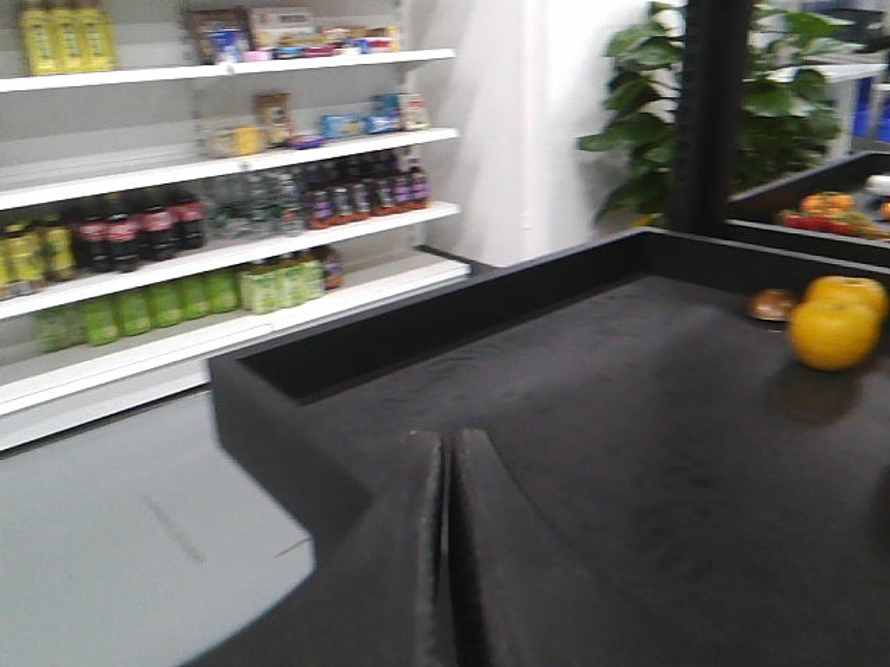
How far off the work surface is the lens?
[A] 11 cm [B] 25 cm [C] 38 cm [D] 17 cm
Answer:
[C] 38 cm
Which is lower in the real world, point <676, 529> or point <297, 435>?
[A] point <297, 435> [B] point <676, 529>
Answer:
[B] point <676, 529>
